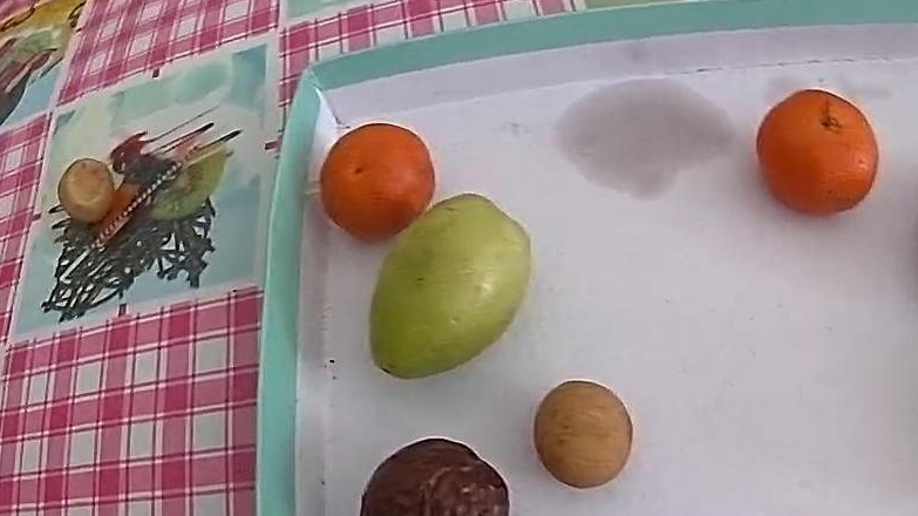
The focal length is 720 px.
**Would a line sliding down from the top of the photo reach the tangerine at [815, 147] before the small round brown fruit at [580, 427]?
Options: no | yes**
yes

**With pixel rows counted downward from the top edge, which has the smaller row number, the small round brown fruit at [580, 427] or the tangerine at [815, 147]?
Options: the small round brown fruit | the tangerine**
the tangerine

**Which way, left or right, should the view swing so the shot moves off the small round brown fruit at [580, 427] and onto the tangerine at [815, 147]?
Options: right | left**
right

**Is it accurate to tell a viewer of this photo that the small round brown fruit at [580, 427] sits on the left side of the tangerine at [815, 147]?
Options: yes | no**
yes

